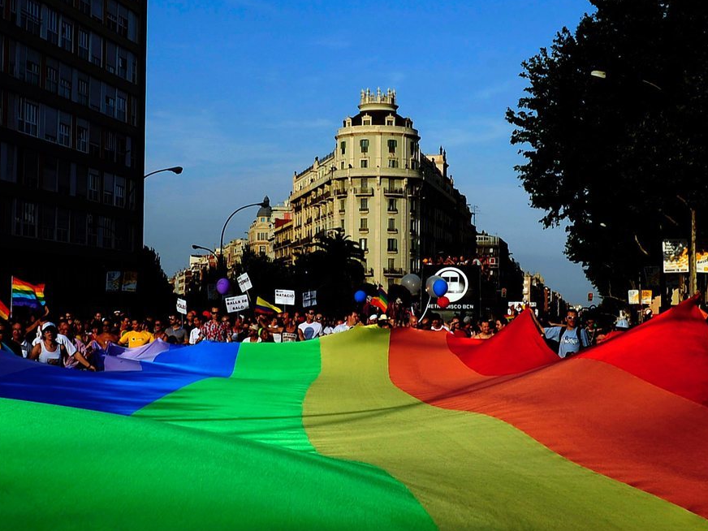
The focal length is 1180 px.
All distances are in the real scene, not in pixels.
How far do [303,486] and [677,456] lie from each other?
12.2 ft

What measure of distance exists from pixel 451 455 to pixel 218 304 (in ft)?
150

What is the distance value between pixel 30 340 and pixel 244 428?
36.5 ft

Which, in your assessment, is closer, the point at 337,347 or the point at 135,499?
the point at 135,499

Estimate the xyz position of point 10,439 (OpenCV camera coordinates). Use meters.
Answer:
(-1.46, 0.74, 5.06)

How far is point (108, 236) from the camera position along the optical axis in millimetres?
72280

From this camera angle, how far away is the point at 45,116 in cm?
6492

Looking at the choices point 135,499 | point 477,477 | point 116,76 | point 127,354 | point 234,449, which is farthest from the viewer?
point 116,76

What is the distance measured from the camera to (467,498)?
20.1 ft

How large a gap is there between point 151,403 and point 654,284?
48.4 meters

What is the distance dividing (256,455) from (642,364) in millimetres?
5819

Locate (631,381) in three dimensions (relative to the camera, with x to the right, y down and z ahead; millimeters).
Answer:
(2413, 1006, 10240)

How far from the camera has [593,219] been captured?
146 feet

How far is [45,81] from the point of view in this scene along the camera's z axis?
6472 centimetres

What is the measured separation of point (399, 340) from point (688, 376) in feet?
29.7

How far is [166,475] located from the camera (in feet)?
16.2

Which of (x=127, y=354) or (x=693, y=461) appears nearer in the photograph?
(x=693, y=461)

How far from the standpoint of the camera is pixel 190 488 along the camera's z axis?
484 cm

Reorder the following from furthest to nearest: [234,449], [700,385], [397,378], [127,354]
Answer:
[127,354]
[397,378]
[700,385]
[234,449]

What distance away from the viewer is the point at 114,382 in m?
15.1

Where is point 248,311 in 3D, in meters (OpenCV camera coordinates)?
(-3.49, 1.51, 38.91)

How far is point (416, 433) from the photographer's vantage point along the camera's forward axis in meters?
9.34
